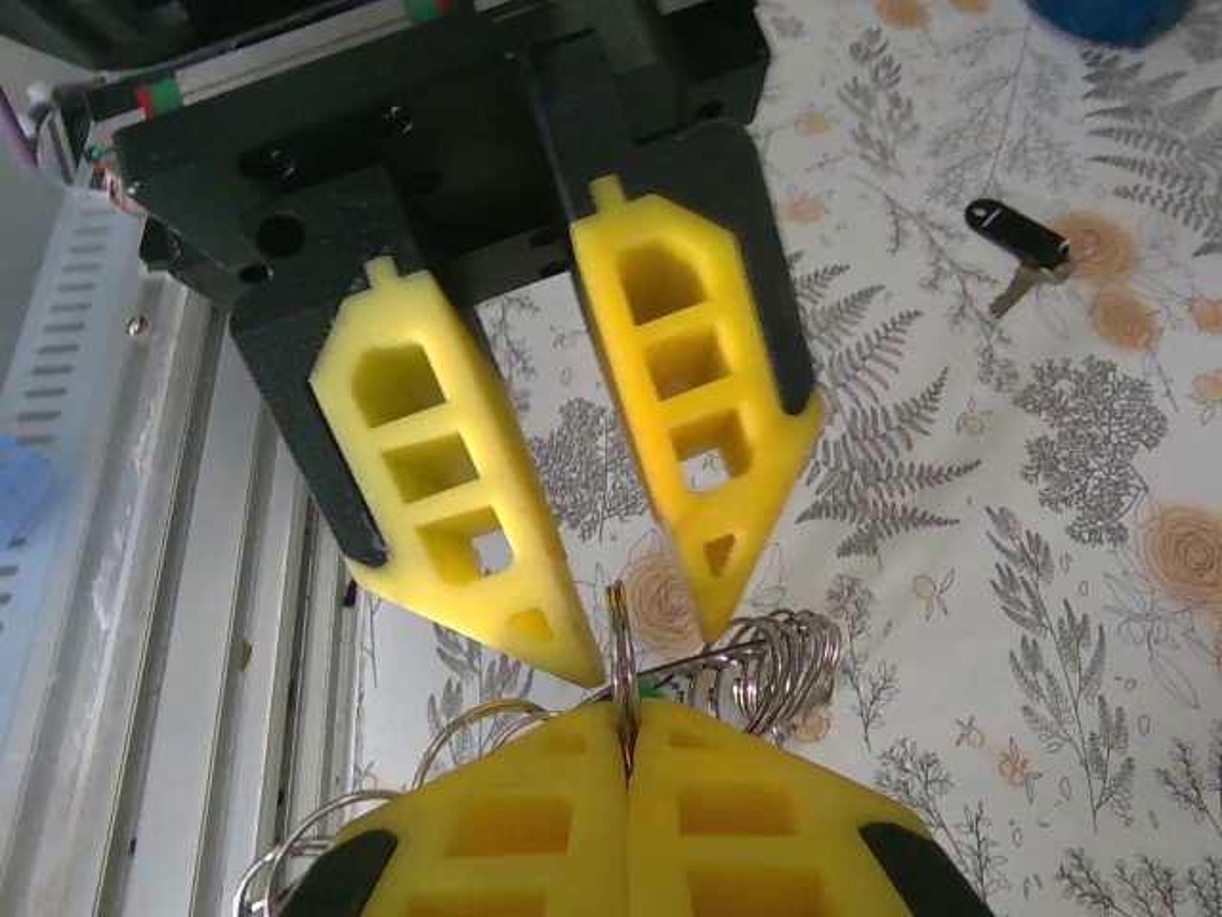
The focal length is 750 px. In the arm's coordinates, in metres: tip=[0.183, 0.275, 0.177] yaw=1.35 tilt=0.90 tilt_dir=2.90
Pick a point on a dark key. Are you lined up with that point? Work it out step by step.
Dark key: at (1012, 237)
Where the gripper would land if lowered vertically: (612, 793)
Error right in the picture ≈ 0.183 m
Error up in the picture ≈ 0.226 m
Picture right, in the arm's axes = (cos(yaw), sin(yaw)) = (cos(1.35), sin(1.35)) = (0.219, 0.976)
Picture up, in the arm's axes = (-sin(yaw), cos(yaw)) = (-0.976, 0.219)
Move = error right · picture right + error up · picture up = 0.183 · (0.219, 0.976) + 0.226 · (-0.976, 0.219) = (-0.180, 0.228) m
New position = tip + move = (0.183, 0.275) + (-0.180, 0.228) = (0.003, 0.503) m
Distance to move = √((-0.180)² + 0.228²) = 0.290 m
Lined up (within 0.02 m)? 0.290 ≥ 0.02, so no
